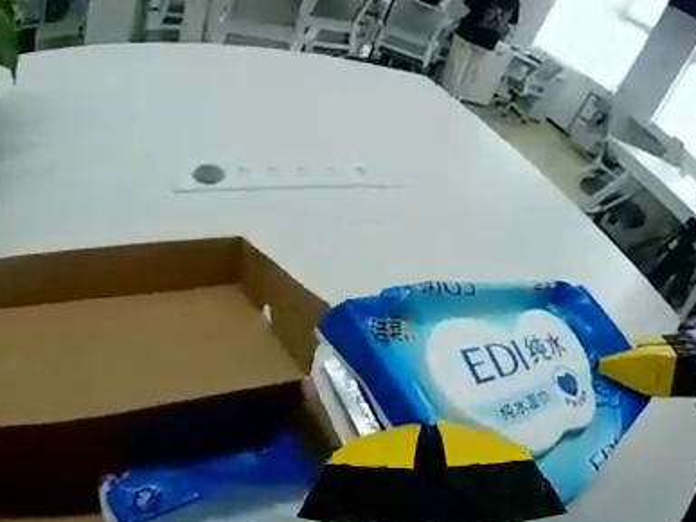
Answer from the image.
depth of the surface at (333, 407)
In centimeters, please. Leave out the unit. 26.8
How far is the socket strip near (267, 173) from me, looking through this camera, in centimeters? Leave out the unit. 46.0
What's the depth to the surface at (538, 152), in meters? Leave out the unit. 3.363
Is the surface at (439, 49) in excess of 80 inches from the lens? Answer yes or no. Yes
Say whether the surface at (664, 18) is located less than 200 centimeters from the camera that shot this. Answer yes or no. No
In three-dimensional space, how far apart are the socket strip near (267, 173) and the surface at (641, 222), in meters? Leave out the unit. 2.457
